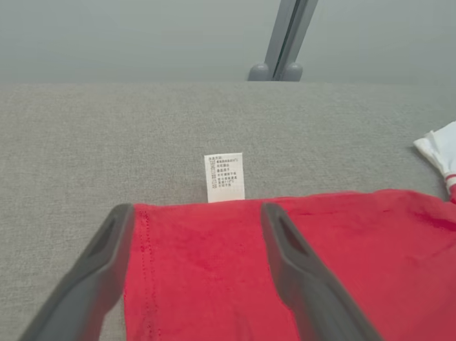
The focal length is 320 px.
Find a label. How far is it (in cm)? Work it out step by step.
Pixel: (224, 176)
Opposite edges: (222, 153), (226, 200)
Apparent size = √((226 - 222)² + (200 - 153)²) = 47 px
Actual size ≈ 3.2 cm
Distance = focal length × actual size / apparent size = 320 × 3.2 / 47 = 21.8 cm
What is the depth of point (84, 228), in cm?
20.2
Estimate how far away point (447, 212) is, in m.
0.218
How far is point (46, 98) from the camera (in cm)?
29.6
